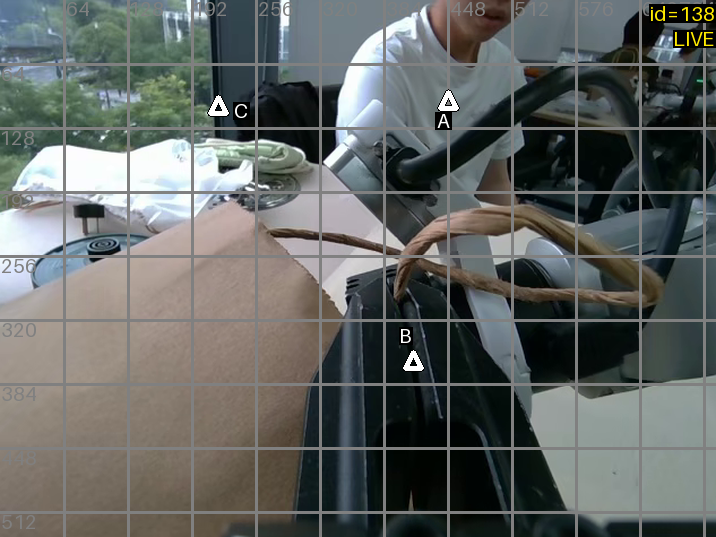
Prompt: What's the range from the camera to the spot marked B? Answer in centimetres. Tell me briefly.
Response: 6.7 centimetres from the camera.

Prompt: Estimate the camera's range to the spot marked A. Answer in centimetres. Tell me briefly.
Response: I'd estimate 86.7 centimetres.

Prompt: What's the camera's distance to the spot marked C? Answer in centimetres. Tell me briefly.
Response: Looks like 92.8 centimetres.

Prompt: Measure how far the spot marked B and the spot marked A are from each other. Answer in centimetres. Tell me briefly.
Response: Estimated: 88.6 centimetres.

